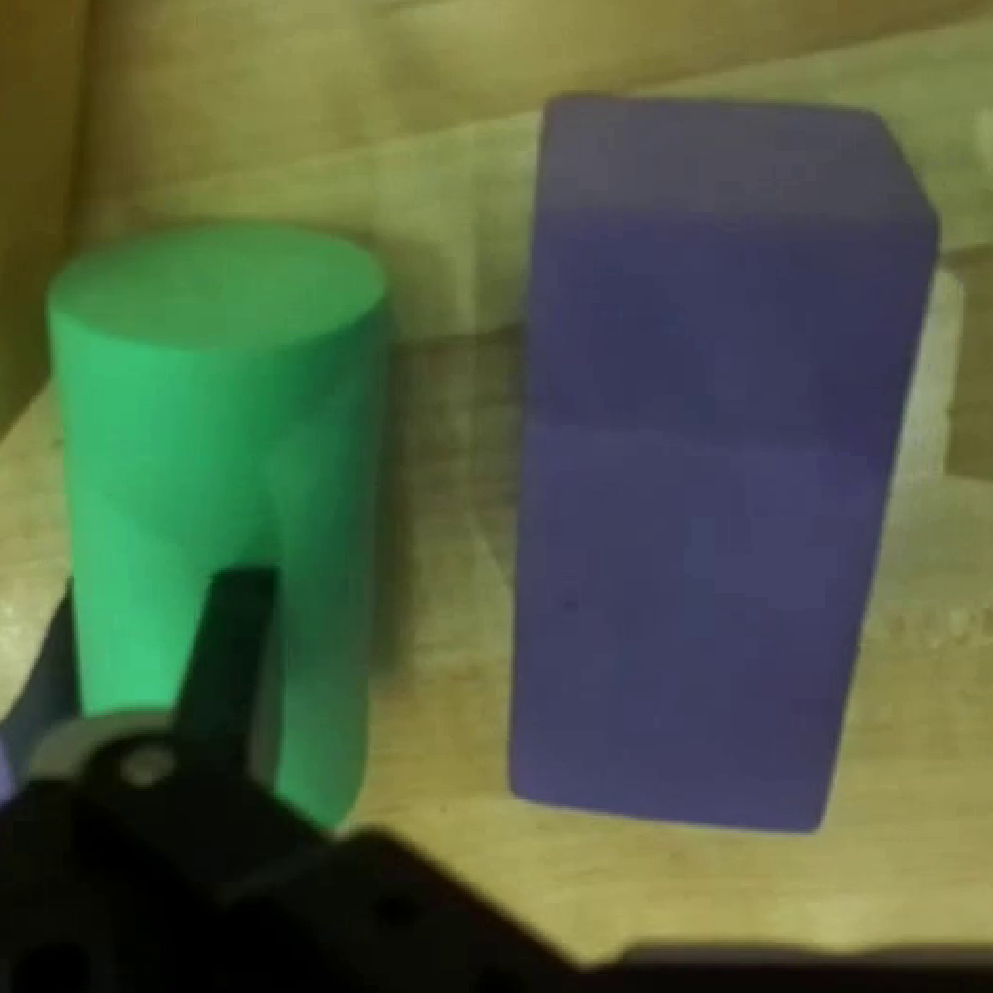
The 3D distance between the green cylinder at 220,324 and the purple block at 736,220 comes to 5.4cm.
Tip to tip, the purple block at 736,220 measures about 7.9cm.
From the camera's viewpoint, the closer of the purple block at 736,220 and the green cylinder at 220,324 is the purple block.
A grasp on the purple block at 736,220 requires a jaw opening of about 3.5cm.
